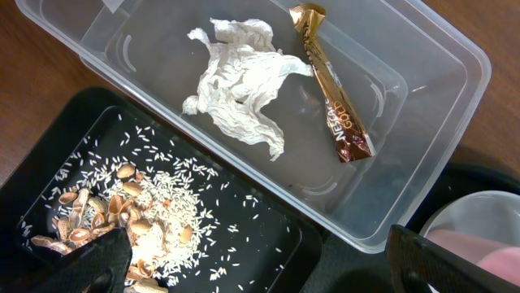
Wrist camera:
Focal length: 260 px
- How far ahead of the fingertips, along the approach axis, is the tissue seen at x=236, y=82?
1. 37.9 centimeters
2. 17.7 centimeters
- 2
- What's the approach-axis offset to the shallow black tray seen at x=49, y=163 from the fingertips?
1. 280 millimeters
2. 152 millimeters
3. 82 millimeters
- 2
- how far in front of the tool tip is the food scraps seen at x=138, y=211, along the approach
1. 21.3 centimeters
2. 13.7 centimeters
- 2
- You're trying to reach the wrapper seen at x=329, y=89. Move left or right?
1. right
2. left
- 1
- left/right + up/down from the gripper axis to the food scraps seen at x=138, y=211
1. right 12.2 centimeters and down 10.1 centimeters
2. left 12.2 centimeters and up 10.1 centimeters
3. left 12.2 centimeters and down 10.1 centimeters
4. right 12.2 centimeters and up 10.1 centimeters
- 3
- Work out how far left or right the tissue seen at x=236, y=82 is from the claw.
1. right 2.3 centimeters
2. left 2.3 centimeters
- 2
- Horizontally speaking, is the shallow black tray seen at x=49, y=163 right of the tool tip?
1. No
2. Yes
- 1
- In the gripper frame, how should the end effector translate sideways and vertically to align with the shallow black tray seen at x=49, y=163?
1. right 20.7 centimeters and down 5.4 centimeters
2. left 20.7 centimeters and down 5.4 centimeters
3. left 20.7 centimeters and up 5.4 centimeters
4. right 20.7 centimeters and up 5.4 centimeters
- 2
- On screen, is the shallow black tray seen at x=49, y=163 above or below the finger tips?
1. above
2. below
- 1
